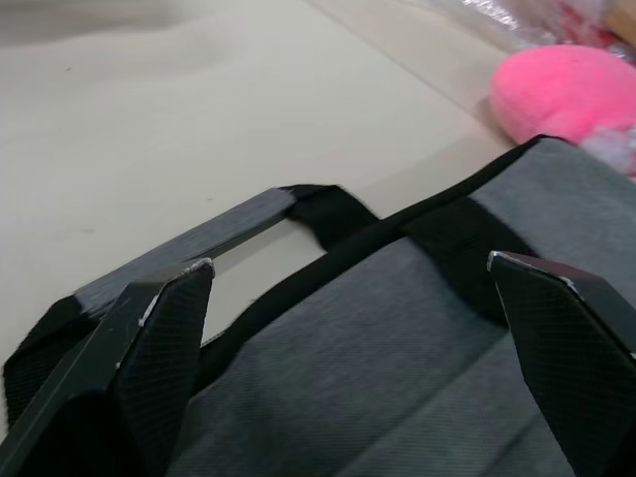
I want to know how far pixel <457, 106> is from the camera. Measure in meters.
0.280 meters
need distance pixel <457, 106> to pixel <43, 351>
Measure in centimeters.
27.0 centimeters
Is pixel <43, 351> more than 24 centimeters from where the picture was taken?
no
